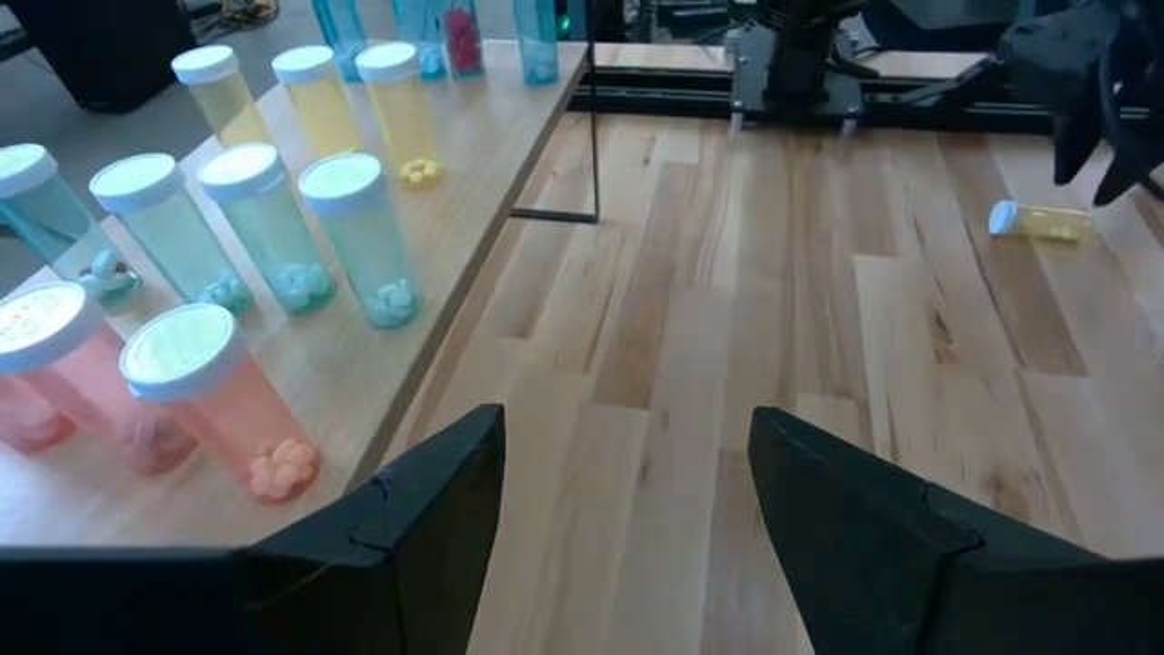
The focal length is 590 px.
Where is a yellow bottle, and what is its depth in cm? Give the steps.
Location: (304, 64)
Edge pixels: (296, 108), (342, 93)
Apparent size = √((342 − 296)² + (108 − 93)²) = 48 px
True size ≈ 2.2 cm
Depth = focal length × true size / apparent size = 590 × 2.2 / 48 = 27.0 cm
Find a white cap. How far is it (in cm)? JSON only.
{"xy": [50, 317], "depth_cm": 14.9}
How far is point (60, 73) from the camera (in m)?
2.508
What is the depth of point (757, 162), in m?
0.543
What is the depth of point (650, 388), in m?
0.374
